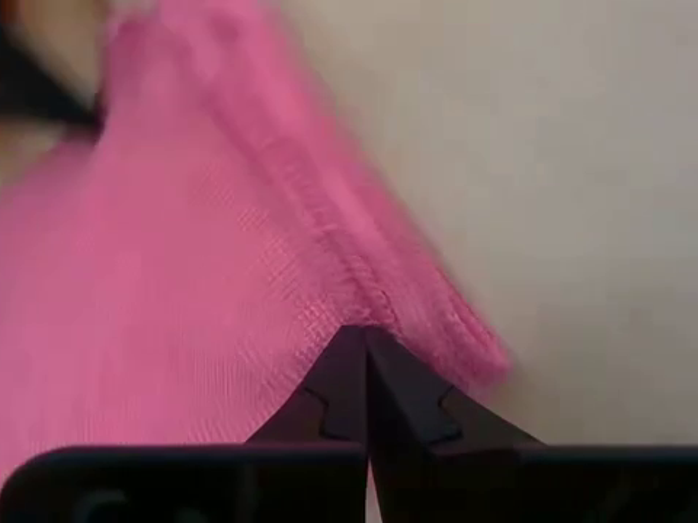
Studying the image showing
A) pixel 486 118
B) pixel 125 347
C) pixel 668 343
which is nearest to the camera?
pixel 668 343

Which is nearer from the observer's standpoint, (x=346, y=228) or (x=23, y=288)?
(x=346, y=228)

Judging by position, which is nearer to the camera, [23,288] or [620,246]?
[620,246]

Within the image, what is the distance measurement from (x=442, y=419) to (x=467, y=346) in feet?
0.125

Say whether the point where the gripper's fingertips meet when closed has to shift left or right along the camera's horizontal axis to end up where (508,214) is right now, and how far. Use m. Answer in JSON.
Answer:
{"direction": "right", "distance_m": 0.029}

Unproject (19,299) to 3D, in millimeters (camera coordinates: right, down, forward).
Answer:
(-127, 15, 174)

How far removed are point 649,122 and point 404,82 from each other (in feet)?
0.175

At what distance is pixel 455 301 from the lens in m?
0.103

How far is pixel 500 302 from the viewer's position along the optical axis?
0.329ft

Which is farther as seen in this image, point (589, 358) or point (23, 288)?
point (23, 288)

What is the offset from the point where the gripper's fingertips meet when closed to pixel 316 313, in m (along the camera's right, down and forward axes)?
(-0.013, -0.006, 0.008)

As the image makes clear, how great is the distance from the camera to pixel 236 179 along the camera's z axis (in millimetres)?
134

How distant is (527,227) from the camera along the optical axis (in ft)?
0.328

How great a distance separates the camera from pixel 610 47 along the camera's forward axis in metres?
0.098

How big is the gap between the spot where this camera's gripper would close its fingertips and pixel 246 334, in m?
0.037

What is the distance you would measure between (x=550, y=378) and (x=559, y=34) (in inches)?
2.85

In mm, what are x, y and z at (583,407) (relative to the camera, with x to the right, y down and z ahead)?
(45, 28, 91)

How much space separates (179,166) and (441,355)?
98 millimetres

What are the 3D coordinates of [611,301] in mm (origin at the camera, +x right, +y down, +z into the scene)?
(50, 8, 92)

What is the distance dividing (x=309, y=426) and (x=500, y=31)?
0.316ft

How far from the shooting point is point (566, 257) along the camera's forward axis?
3.78 inches

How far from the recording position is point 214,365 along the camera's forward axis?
0.130 metres

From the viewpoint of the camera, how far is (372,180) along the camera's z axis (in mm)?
117

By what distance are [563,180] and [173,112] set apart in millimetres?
116

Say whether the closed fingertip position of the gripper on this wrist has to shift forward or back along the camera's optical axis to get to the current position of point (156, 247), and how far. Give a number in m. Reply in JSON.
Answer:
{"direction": "forward", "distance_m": 0.035}

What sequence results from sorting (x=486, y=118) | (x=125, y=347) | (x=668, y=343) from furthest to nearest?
(x=125, y=347)
(x=486, y=118)
(x=668, y=343)

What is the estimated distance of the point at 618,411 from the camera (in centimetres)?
8.8
